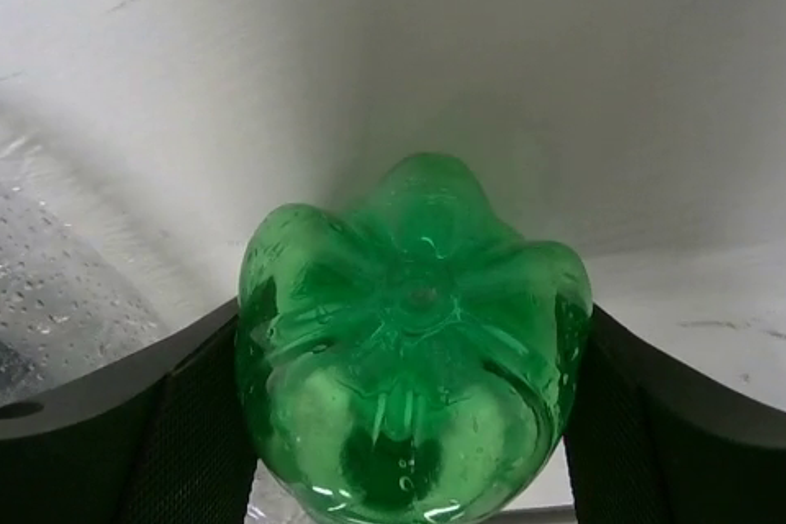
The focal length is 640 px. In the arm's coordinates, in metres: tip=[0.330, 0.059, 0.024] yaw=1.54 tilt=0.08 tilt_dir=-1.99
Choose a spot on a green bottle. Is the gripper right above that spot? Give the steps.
Green bottle: pixel (413, 336)
Where the gripper would land: (421, 252)
Offset right in the picture ≈ 0.004 m
Offset up in the picture ≈ 0.038 m (as if seen from straight overhead; perspective puts the point's pixel below the landing spot)
Picture right, in the arm's axes = (cos(yaw), sin(yaw)) = (cos(1.54), sin(1.54)) = (0.031, 1.000)
Picture up, in the arm's axes = (-sin(yaw), cos(yaw)) = (-1.000, 0.031)
Move = offset right × picture right + offset up × picture up = 0.004 × (0.031, 1.000) + 0.038 × (-1.000, 0.031) = (-0.038, 0.005) m
Goal = tip + move = (0.330, 0.059) + (-0.038, 0.005) = (0.292, 0.064) m
Length of the move = √((-0.038)² + 0.005²) = 0.038 m
Lined up (within 0.02 m)? 0.038 ≥ 0.02, so no
